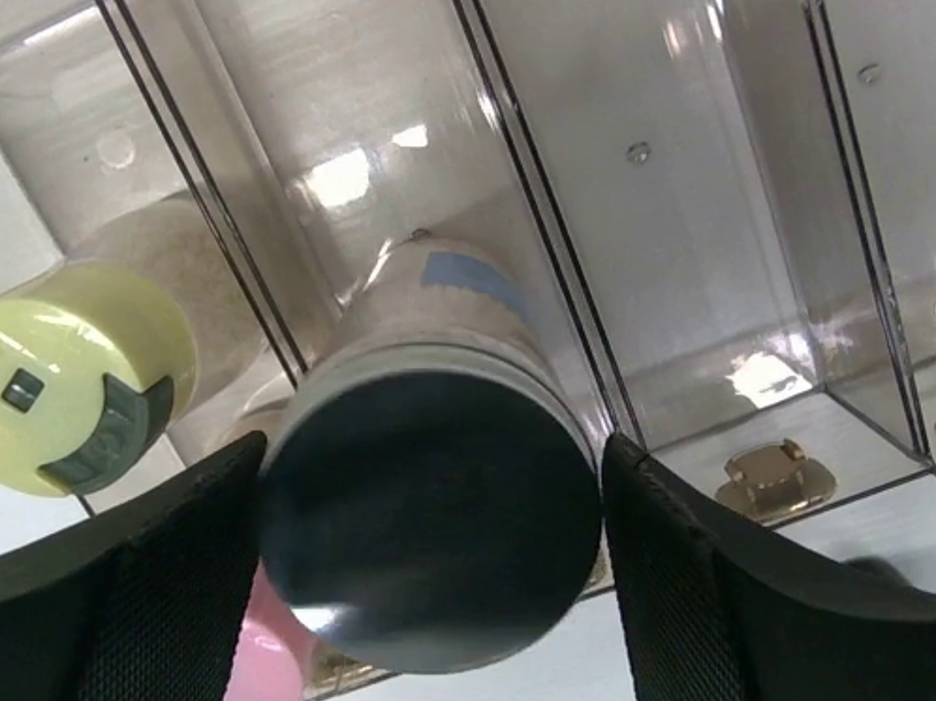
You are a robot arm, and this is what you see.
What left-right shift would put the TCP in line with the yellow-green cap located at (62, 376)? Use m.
0.079m to the left
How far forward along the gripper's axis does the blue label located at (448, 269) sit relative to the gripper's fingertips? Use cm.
5.9cm
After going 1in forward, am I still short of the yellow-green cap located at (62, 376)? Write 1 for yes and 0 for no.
0
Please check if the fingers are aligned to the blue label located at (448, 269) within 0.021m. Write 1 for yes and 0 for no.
1
